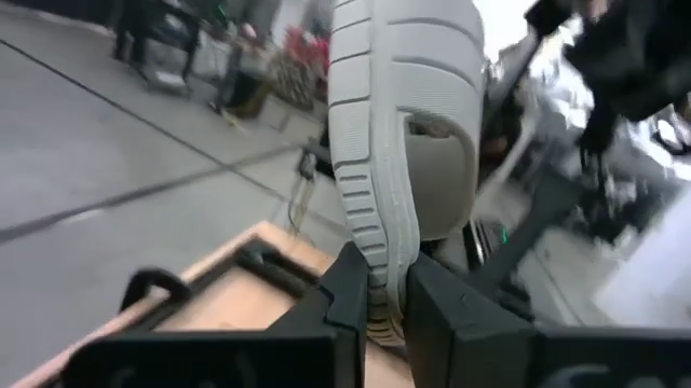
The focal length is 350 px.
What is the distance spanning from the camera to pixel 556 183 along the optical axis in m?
0.601

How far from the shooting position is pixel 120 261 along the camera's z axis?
63.93 inches

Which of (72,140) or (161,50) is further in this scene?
(161,50)

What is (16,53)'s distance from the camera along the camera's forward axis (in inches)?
120.58

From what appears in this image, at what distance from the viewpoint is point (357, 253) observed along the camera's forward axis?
0.095 meters

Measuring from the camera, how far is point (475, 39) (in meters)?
0.110

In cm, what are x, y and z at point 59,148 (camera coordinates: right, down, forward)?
(-180.8, -30.8, 216.5)

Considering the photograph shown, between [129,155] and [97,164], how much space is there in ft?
0.887

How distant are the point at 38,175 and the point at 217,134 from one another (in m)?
1.770

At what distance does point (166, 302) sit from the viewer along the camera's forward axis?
0.443 metres

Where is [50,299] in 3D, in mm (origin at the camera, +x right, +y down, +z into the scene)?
(-1136, 388, 1317)

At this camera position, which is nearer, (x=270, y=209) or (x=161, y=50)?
(x=270, y=209)

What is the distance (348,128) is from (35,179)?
240.9 centimetres

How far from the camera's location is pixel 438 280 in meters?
0.078

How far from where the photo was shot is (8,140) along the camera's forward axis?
2010 mm

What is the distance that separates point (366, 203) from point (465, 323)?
0.133ft

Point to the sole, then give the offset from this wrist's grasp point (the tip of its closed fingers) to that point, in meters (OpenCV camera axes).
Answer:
(378,296), offset (-0.002, 0.007, -0.018)

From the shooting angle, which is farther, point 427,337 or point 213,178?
point 213,178
